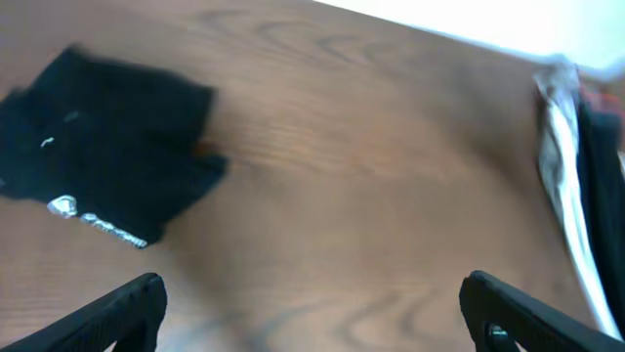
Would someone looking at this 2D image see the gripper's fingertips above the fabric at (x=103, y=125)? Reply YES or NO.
NO.
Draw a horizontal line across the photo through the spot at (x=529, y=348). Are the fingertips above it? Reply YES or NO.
YES.
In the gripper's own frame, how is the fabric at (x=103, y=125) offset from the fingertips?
Left 22.5 cm, down 2.7 cm and forward 25.3 cm.
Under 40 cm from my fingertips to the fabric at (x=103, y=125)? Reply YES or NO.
YES.
